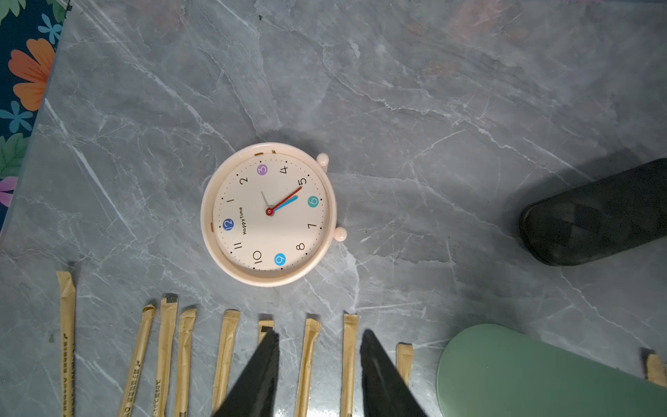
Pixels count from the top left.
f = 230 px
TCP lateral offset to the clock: Left: 1.9 inches
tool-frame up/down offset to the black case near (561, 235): Down: 0.9 inches
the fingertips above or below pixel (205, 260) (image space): Below
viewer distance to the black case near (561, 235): 8.0 inches
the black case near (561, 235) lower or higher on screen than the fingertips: Higher
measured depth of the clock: 8.5 inches
